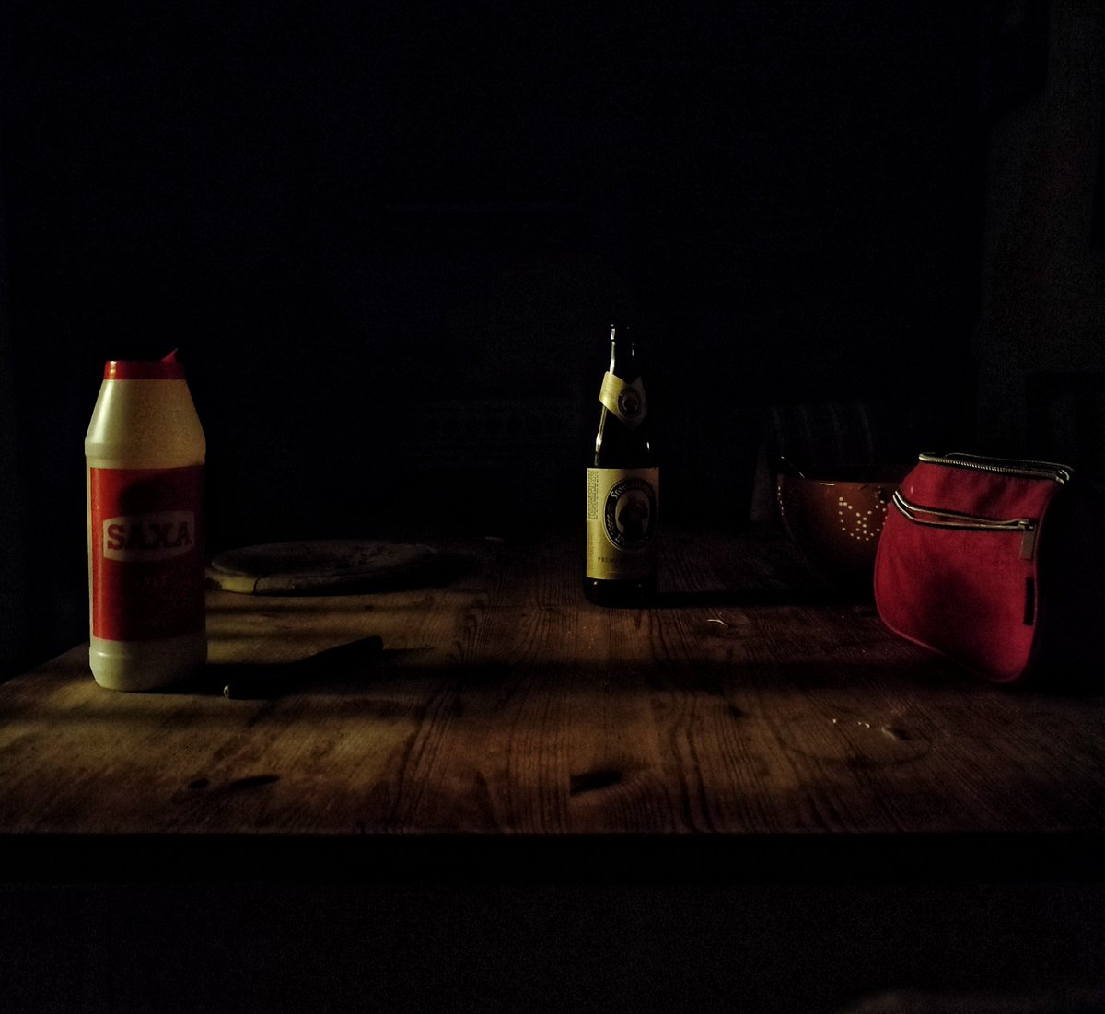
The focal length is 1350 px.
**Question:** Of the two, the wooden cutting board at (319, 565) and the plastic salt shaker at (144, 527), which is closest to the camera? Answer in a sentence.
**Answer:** Of the two, the wooden cutting board at (319, 565) and the plastic salt shaker at (144, 527), the one nearest the camera is the plastic salt shaker.

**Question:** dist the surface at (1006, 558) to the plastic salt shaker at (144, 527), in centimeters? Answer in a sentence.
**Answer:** The straight-line distance between the surface at (1006, 558) and the plastic salt shaker at (144, 527) is 60.0 cm.

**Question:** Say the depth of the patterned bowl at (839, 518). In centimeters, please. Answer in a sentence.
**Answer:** Measured from the camera, the patterned bowl at (839, 518) is 122.7 cm away.

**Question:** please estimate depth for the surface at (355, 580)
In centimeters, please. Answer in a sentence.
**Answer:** Along the camera's viewing axis, the surface at (355, 580) is 129.6 cm out.

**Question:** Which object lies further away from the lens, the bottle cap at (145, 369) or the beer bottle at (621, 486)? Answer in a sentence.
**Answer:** Measured from the camera, the farther of the bottle cap at (145, 369) and the beer bottle at (621, 486) is the beer bottle.

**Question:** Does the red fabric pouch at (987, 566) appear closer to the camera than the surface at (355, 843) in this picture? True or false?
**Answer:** false

